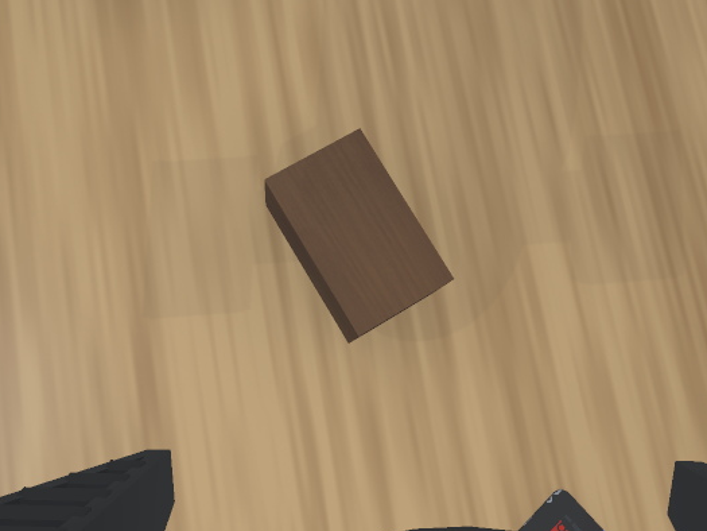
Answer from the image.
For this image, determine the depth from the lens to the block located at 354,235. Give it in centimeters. 17.4
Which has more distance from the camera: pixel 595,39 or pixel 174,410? pixel 595,39
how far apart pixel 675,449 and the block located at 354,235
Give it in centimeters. 12.1
